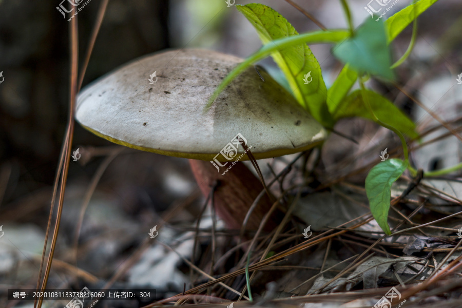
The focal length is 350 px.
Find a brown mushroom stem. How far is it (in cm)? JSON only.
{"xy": [234, 194], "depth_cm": 14.7}
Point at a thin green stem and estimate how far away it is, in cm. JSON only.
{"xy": [248, 278], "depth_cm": 11.7}
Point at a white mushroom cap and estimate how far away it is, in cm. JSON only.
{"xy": [186, 102], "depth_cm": 11.4}
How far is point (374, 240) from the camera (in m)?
0.13
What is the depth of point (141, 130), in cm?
10.8
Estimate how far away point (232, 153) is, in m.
0.11
